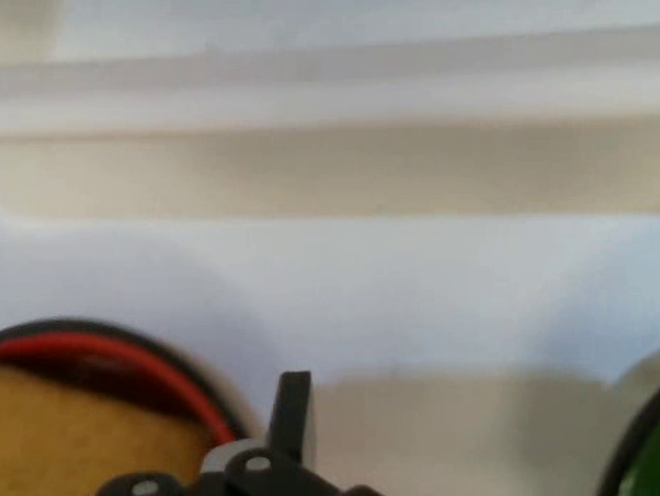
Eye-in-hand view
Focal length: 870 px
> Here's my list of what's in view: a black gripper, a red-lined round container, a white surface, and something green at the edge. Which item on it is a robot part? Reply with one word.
Gripper
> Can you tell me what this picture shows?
A blurry close view of a pale surface with bands of light and shadow, a black gripper at the bottom, a round black-rimmed container with a red inside and something brownish-yellow in it at lower left, and part of a dark-rimmed green object at lower right.
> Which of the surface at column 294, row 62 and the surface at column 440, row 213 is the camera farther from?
I think the surface at column 440, row 213.
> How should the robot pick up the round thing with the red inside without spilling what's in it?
Grip the rim gently, keep it level
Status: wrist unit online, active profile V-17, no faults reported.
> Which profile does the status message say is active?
Profile V-17
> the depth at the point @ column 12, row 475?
290 mm from the camera.
